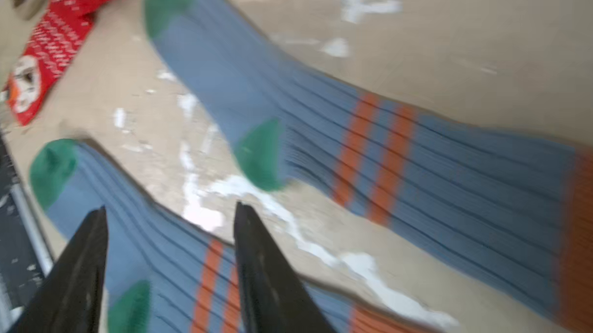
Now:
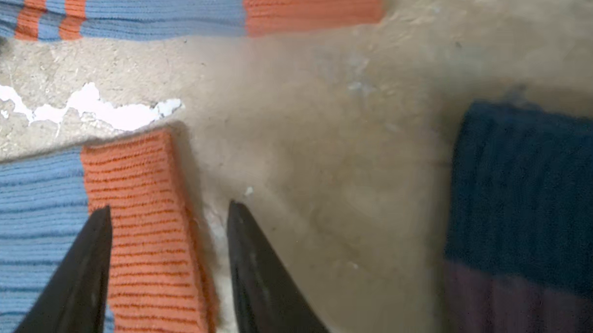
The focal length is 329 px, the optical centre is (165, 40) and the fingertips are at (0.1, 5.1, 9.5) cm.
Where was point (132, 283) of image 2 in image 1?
out of view
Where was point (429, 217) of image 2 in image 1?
out of view
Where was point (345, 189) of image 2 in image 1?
out of view
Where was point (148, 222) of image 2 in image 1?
out of view
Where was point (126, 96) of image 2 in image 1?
[400, 284]
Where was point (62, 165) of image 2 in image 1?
[331, 304]
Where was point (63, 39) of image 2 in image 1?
[367, 218]
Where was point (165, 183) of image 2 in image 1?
out of view
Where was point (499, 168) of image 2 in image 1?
out of view
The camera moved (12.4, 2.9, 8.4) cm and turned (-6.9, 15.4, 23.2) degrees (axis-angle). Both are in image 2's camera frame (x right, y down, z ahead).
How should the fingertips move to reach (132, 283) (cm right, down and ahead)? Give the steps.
Same point in image 1: out of view, so can't triangulate
Depth: about 12.3 cm
Right of the camera: about -1.2 cm
Down from the camera: about 8.5 cm
Offset = (right, down, depth) - fingertips = (-1.2, 8.5, 12.3) - (0.1, 5.1, 9.5) = (-1.3, 3.4, 2.8) cm
Between the fingers? no
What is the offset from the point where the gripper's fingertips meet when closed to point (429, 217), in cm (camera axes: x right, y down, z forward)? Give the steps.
Same point in image 1: out of view, so can't triangulate
Depth: about 9.7 cm
Right of the camera: about 7.8 cm
Down from the camera: about 4.9 cm
Offset = (right, down, depth) - fingertips = (7.8, 4.9, 9.7) - (0.1, 5.1, 9.5) = (7.7, -0.2, 0.2) cm
Between the fingers? no
